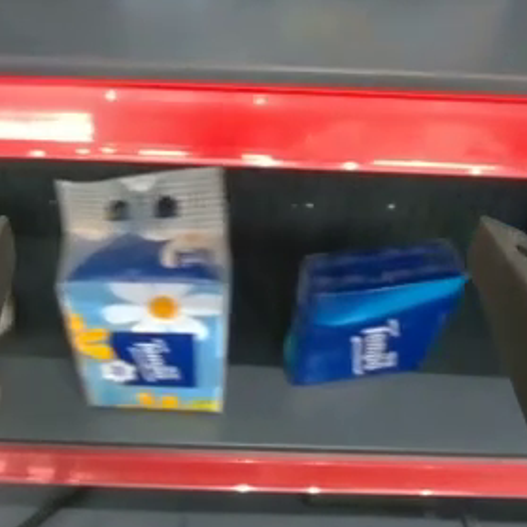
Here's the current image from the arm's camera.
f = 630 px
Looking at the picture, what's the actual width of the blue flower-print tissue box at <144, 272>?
About 13.5 centimeters.
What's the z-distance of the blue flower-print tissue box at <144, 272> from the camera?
About 49.7 centimeters.
